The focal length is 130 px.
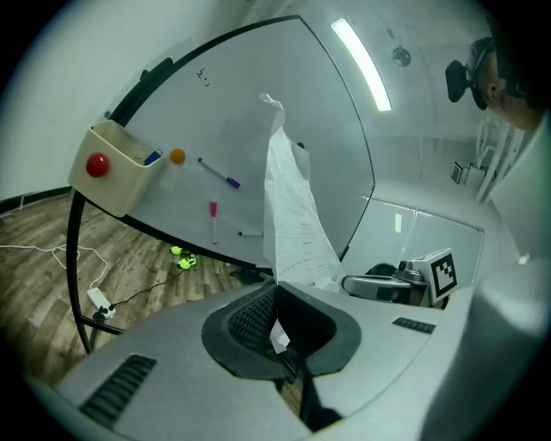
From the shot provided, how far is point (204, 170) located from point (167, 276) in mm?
1481

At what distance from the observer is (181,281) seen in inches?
46.48

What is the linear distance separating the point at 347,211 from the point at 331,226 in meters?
0.190

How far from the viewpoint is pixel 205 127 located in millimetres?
235

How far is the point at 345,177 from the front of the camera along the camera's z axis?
0.631 metres

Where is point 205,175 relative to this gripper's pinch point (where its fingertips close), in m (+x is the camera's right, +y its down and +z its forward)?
(-0.165, -0.156, 0.158)

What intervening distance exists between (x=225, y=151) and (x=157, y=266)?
5.226 feet

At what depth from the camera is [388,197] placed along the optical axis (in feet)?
6.089

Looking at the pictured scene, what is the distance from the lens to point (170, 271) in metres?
1.182

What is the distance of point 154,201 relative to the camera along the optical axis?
0.718 feet

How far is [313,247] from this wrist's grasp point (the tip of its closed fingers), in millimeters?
84

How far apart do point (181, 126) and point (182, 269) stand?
170.1 centimetres

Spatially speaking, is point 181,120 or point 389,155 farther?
point 389,155

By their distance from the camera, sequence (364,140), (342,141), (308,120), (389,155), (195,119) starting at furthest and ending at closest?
(389,155) > (364,140) > (342,141) > (308,120) > (195,119)

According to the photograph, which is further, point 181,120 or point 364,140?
point 364,140

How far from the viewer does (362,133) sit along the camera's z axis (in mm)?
633

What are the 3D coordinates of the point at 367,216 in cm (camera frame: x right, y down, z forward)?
(166.3, -6.1, 205.1)

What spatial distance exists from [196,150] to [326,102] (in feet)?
1.769

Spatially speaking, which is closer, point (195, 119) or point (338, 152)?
point (195, 119)

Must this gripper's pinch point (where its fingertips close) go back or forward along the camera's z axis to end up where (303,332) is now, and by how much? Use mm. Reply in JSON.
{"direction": "back", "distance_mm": 38}

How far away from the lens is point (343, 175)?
2.016 feet

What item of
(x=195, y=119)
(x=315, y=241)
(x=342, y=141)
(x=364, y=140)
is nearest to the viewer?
(x=315, y=241)

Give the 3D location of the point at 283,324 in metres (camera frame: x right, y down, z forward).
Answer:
(0.008, 0.086, 0.090)

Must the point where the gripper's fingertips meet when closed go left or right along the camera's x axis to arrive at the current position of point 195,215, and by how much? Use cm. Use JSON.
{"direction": "left", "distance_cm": 19.5}

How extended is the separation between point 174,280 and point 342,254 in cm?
166.8

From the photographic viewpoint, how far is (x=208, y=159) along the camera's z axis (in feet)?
0.861

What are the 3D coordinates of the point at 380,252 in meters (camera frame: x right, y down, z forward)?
(1.728, 0.538, 1.758)
